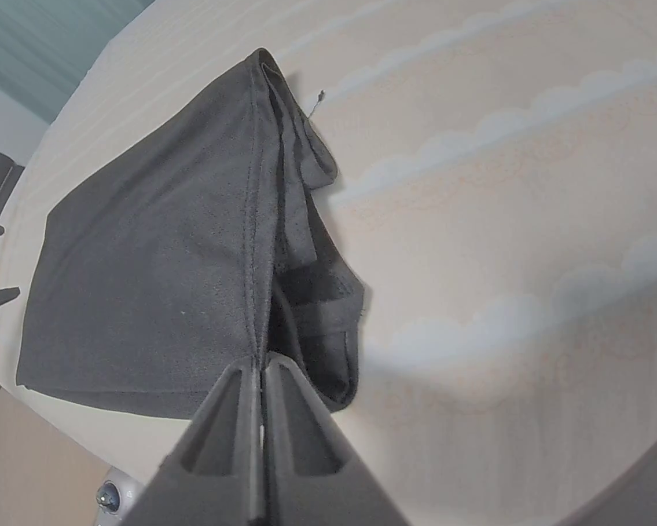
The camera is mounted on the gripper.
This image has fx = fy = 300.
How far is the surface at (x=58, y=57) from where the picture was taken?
110.3 centimeters
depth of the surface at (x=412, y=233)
12.2 centimeters
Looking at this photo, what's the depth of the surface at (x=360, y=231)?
13.2 centimeters
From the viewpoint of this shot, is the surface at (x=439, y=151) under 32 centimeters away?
yep
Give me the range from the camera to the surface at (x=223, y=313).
11.9 centimeters
